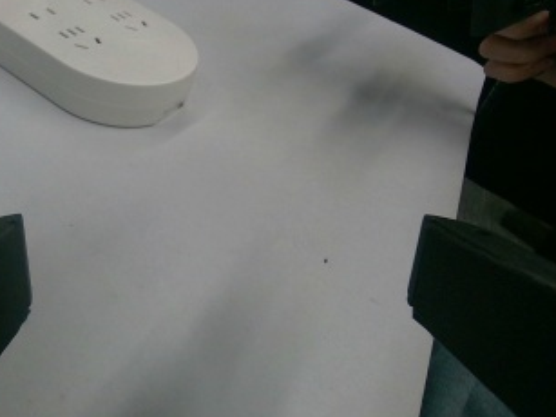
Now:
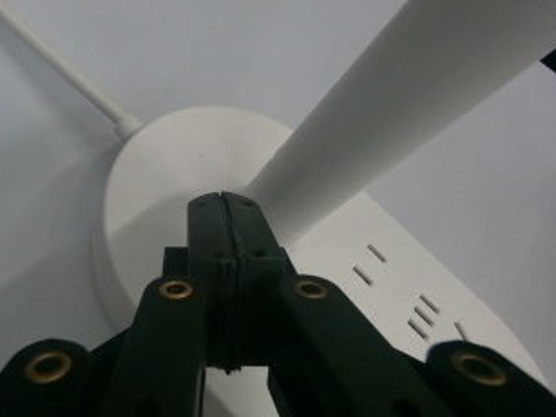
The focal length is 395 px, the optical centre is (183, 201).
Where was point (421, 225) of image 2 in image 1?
[180, 27]
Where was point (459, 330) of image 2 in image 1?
[142, 23]
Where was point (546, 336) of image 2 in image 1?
[260, 70]
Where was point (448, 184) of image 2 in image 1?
[210, 15]
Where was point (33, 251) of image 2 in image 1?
out of view
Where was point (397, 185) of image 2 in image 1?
[168, 13]
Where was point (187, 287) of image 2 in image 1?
out of view
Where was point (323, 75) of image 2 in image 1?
out of view
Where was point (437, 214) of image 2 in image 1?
[195, 25]
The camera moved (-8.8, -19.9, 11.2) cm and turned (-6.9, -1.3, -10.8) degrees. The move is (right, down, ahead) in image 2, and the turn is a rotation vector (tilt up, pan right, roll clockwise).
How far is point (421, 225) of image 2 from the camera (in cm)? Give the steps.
Same point in image 1: (180, 27)
Lens distortion: small
With the camera's turn undone = (180, 27) rotated by (6.9, 1.3, 10.8) degrees = (228, -30)
Parallax in y = -30 - 225 = -255 px
Pixels from centre = -30 - 201 = -231 px
Depth = (focal length × move down - pixels from centre × move ahead) / parallax = (395 × (-19.9) - (-231) × 11.2) / (-255) = (-7860.5 - (-2587.2)) / (-255) = -5273.3 / (-255) = 20.7 cm
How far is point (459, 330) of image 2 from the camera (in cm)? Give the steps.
Same point in image 1: (142, 23)
Lens distortion: small
With the camera's turn undone = (142, 23) rotated by (6.9, 1.3, 10.8) degrees = (190, -41)
Parallax in y = -41 - 330 = -371 px
Pixels from centre = -41 - 201 = -242 px
Depth = (focal length × move down - pixels from centre × move ahead) / parallax = (395 × (-19.9) - (-242) × 11.2) / (-371) = (-7860.5 - (-2710.4)) / (-371) = -5150.1 / (-371) = 13.9 cm
